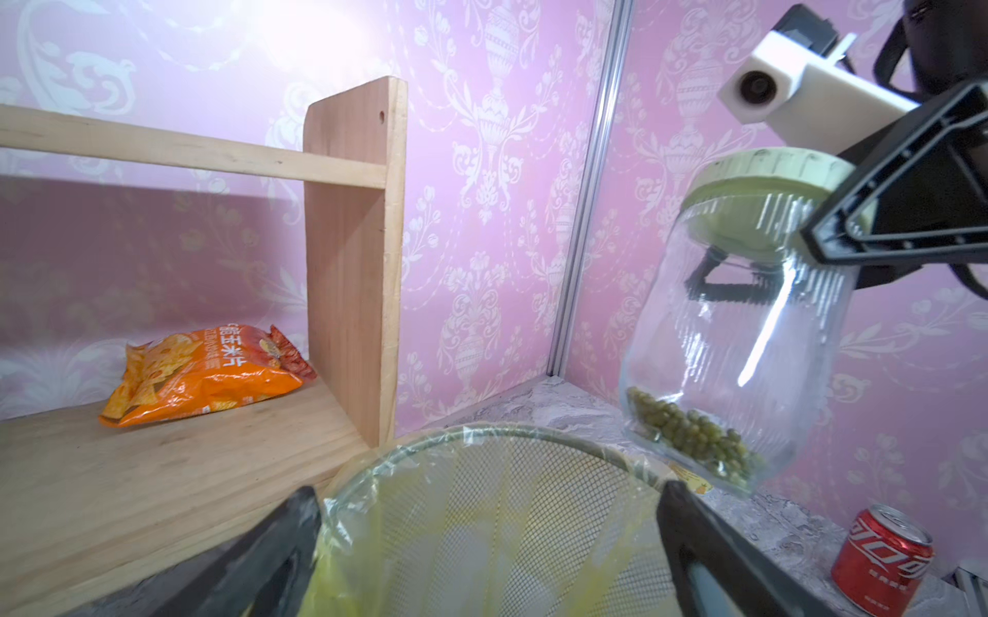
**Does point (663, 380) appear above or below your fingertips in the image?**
Above.

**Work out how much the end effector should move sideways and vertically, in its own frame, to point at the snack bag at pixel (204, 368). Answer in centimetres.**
Left: 24.7 centimetres / down: 9.5 centimetres.

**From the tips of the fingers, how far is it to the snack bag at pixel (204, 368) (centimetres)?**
32.0 centimetres.

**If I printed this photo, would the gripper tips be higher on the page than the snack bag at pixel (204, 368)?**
No.

